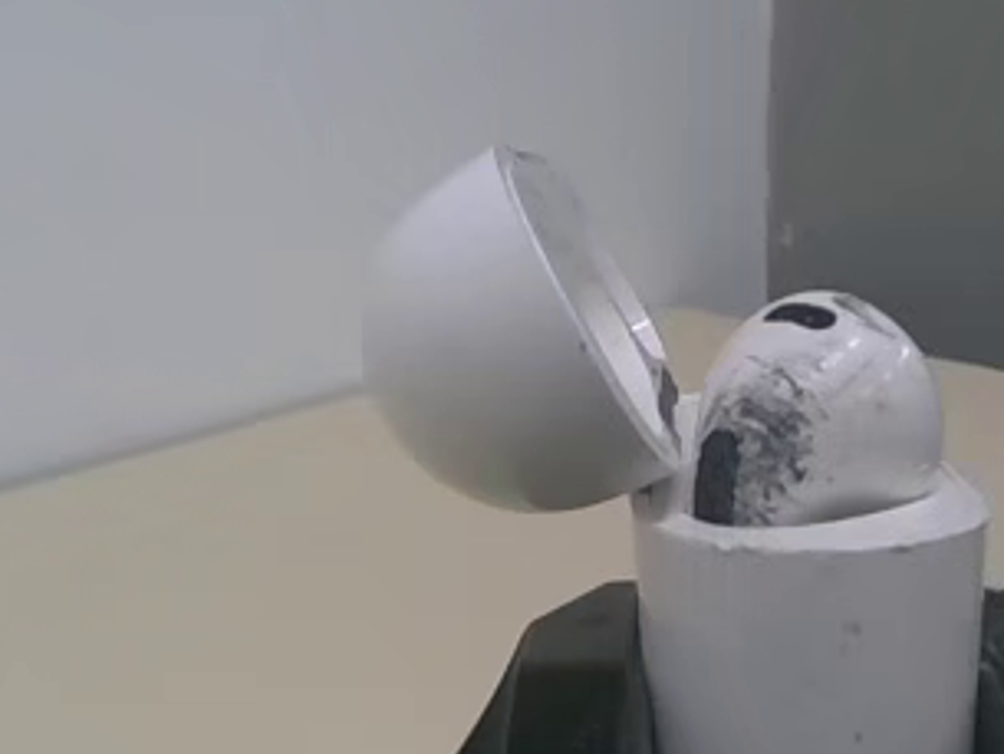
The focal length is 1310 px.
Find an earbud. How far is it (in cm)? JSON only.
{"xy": [821, 400], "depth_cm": 7.2}
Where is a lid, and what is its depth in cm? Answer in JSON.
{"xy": [515, 350], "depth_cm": 7.0}
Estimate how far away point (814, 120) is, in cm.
85.0
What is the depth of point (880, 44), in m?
0.815
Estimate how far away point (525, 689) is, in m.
0.073
